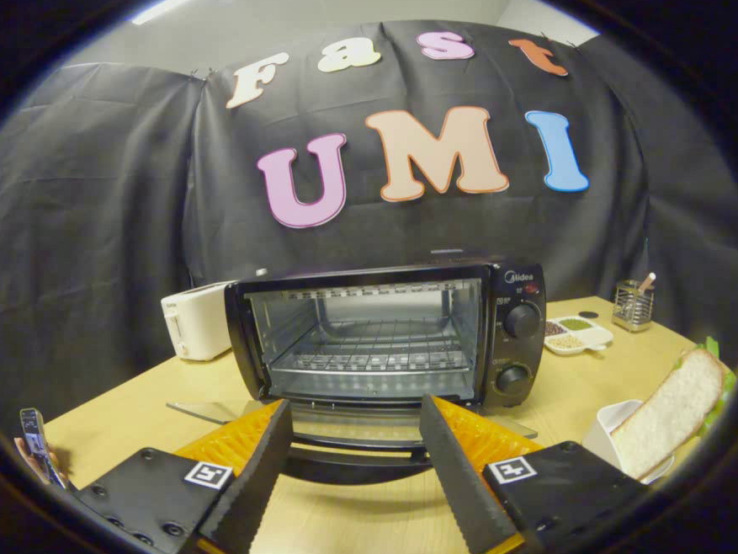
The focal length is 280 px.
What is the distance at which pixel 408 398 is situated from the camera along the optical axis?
280mm

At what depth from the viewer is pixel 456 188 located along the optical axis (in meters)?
0.667

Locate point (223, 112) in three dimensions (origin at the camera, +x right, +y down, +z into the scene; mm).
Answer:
(-564, -768, 787)

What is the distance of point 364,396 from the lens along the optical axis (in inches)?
11.58

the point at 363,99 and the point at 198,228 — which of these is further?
the point at 198,228

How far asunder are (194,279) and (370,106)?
885 mm

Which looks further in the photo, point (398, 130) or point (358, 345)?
point (398, 130)

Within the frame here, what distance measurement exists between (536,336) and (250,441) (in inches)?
9.98

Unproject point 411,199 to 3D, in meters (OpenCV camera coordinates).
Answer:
(0.111, -0.237, 0.698)

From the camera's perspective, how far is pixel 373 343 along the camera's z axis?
411 millimetres

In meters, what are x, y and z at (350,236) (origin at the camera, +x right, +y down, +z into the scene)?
(-0.051, -0.131, 0.757)

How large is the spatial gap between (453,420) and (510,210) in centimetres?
69.5

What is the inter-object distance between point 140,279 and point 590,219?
1.427 m

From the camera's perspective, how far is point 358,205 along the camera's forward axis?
735mm

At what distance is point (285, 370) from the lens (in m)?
0.316

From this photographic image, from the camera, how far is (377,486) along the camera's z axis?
181 mm

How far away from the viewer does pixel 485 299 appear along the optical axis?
0.774 feet

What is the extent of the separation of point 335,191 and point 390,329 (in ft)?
1.635

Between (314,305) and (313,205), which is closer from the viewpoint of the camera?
(314,305)

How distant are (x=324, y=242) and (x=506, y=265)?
0.616 metres

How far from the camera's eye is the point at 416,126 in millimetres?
653

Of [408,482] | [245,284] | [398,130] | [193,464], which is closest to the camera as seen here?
[193,464]

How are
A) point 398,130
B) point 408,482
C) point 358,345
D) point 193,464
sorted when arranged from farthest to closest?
point 398,130
point 358,345
point 408,482
point 193,464
